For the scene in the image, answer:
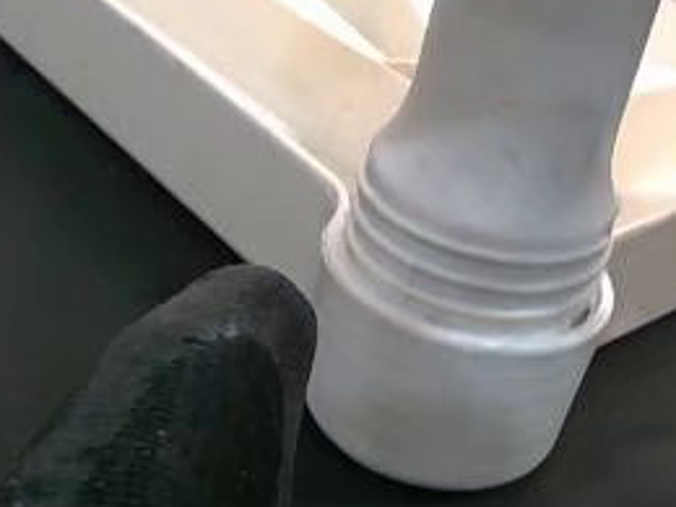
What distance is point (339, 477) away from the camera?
0.217 metres

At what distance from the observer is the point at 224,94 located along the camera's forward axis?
237 millimetres

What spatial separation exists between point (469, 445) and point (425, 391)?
0.016 m

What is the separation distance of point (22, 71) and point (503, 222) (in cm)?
20.4

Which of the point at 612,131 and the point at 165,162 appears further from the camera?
the point at 165,162

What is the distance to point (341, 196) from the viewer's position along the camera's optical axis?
21.4cm

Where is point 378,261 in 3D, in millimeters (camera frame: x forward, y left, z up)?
(192, -7, -1)

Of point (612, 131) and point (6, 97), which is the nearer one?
point (612, 131)

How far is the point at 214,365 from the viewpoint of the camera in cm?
8.2

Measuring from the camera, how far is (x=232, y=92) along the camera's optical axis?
23.8 cm

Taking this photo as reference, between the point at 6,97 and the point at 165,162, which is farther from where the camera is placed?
the point at 6,97

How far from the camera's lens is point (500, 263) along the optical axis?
184mm

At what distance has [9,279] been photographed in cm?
25.1

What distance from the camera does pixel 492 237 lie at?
7.18 inches

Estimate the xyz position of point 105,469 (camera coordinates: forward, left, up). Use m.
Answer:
(0.070, 0.014, -0.013)

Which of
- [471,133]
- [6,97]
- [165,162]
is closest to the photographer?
[471,133]

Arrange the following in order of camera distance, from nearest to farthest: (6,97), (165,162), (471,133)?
(471,133) < (165,162) < (6,97)

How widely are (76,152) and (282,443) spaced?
0.711 ft

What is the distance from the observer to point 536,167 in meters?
0.178

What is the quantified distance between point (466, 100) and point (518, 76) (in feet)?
0.035

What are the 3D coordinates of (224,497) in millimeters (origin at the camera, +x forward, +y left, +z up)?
(79, 8, -17)

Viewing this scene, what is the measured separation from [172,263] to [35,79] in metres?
0.105

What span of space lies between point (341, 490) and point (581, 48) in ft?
0.327
